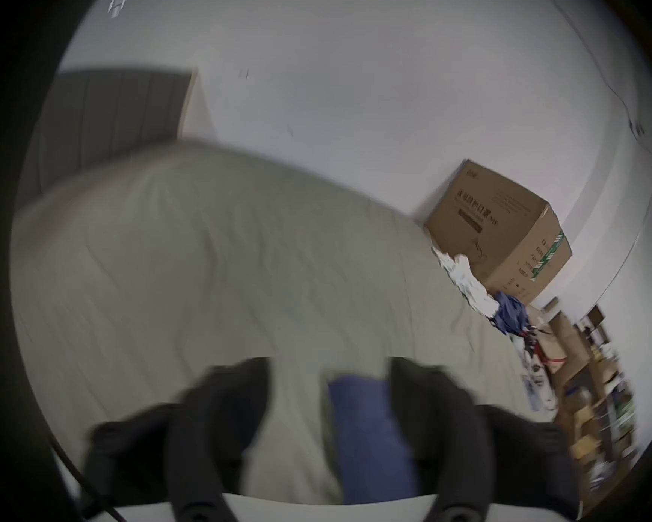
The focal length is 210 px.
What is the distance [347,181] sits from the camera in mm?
1073

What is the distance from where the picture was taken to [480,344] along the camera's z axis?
0.48m

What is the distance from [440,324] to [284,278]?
1.283 ft

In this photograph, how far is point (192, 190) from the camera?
1.522 feet

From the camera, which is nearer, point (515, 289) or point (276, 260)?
point (276, 260)

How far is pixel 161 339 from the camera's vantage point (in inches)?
7.69

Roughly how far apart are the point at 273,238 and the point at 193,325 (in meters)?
0.26

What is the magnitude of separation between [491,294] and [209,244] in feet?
3.34

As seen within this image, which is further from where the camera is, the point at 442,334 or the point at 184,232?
the point at 442,334

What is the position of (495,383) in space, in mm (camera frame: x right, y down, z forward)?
(440, 317, 376)

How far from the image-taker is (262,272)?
0.36m

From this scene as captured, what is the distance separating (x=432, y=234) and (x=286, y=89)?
1084 millimetres

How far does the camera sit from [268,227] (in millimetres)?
472

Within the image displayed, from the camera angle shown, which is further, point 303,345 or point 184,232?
point 184,232

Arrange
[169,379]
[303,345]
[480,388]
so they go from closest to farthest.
[169,379] < [303,345] < [480,388]

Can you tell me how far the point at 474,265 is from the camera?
782mm

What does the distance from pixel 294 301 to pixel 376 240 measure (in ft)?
1.37

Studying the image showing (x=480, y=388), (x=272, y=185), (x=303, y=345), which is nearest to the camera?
(x=303, y=345)

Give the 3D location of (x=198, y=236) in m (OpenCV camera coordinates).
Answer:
(-0.239, -0.048, 0.355)

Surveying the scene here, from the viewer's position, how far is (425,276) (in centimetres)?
63.4

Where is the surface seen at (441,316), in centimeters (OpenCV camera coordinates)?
(30.2, 14.6, 49.4)

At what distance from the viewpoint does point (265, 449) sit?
0.16 meters

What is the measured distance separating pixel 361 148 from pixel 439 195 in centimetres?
54.5
